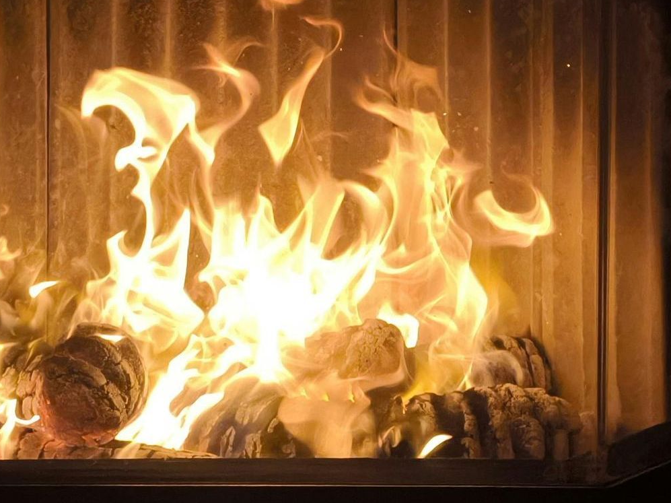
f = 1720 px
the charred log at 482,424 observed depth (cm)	81
